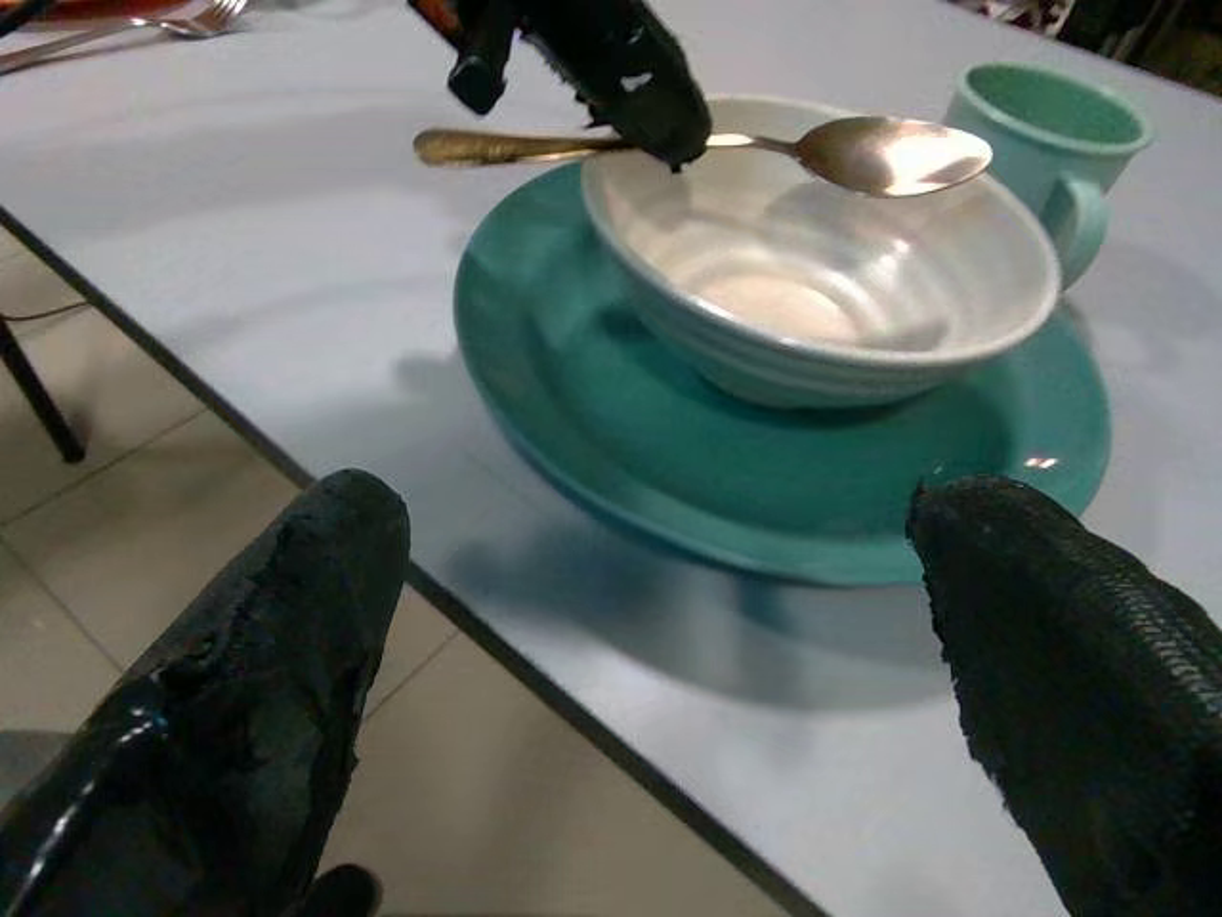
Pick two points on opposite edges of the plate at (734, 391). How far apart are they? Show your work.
Physical span ≈ 20.0 cm
Endpoints: (455, 306), (1089, 499)
Apparent span = √((1089 − 455)² + (499 − 306)²) = 663 px
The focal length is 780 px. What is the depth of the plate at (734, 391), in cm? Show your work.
Distance = focal length × physical span / apparent span = 780 × 20.0 / 663 = 23.5 cm
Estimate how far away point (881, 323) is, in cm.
27.8
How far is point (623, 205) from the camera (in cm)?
25.6
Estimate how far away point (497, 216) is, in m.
0.272
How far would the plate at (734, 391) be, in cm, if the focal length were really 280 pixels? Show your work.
Distance = focal length × physical span / apparent span = 280 × 20.0 / 663 = 8.4 cm
